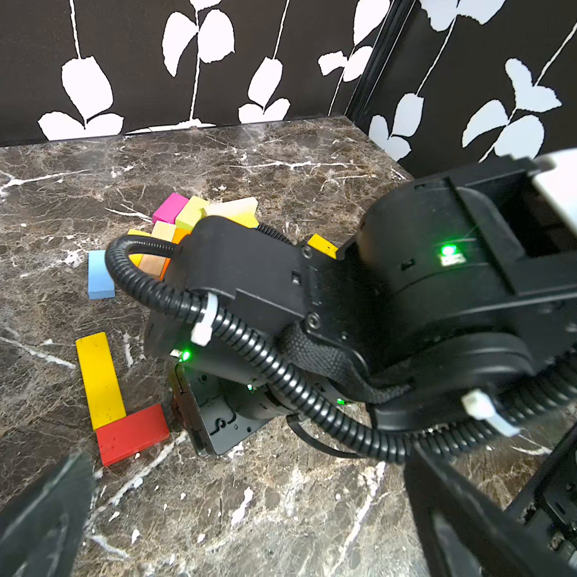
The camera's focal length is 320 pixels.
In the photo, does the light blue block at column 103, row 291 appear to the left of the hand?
yes
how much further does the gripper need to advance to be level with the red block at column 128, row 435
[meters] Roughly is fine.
The red block at column 128, row 435: 0.14 meters.
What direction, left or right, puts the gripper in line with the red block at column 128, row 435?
Easy: left.
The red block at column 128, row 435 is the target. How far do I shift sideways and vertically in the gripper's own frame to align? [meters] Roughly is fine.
The in-plane displacement from the gripper axis to the red block at column 128, row 435 amounts to 0.10 meters to the left and 0.16 meters down.
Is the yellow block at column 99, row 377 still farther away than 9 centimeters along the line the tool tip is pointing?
yes
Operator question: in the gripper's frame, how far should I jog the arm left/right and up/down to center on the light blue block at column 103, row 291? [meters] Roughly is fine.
The gripper should go 0.16 meters to the left and 0.09 meters down.
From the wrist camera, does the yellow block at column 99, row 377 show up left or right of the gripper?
Going by the photo, left.
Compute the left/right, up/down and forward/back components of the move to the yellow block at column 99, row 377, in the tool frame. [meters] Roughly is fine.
The fingertips will meet the yellow block at column 99, row 377 after a gripper-frame move of 0.14 meters to the left, 0.14 meters down and 0.18 meters forward.
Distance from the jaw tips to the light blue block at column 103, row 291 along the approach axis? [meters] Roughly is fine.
0.27 meters more.
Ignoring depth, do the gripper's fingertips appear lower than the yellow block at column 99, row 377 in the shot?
Yes.
